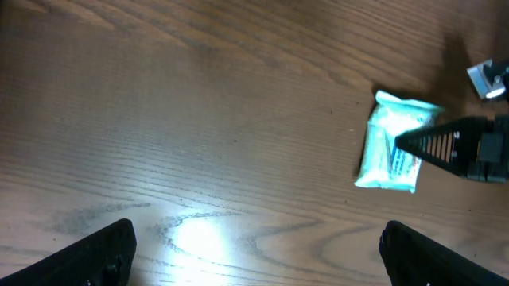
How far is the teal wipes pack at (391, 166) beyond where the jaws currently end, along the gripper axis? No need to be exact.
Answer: About 22 centimetres.
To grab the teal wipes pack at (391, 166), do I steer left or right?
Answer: Right, that's it.
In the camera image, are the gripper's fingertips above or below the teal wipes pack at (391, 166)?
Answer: The gripper's fingertips appear below the teal wipes pack at (391, 166) in the camera image.
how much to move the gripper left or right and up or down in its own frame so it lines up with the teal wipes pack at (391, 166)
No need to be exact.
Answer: It's 18 centimetres right and 11 centimetres down.
